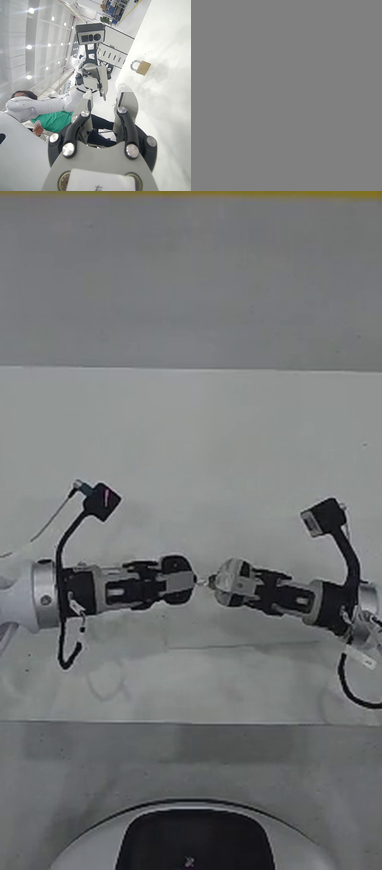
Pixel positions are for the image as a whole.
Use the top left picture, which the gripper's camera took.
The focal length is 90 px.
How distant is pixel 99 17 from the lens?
5108 mm

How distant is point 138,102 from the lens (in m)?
0.286

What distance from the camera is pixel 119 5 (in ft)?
13.690

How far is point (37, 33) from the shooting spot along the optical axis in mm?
3345

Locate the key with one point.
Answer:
(103, 94)

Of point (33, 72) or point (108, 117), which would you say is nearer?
point (108, 117)

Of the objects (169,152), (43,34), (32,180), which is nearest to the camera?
(169,152)

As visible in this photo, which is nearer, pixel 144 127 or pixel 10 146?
pixel 144 127

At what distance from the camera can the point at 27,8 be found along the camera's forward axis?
2.430 m

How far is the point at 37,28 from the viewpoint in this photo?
10.517ft

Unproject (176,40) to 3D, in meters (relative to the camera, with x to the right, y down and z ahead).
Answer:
(0.205, -0.138, 0.194)

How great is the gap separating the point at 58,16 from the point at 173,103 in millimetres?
5923

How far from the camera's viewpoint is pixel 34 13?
281.4 cm

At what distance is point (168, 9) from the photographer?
0.242 m

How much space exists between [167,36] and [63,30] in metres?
6.266

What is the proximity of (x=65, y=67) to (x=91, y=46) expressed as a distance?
6692 mm

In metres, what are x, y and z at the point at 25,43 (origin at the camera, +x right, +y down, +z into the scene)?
(-2.668, -1.967, 3.058)

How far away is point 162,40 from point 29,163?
1.998 ft
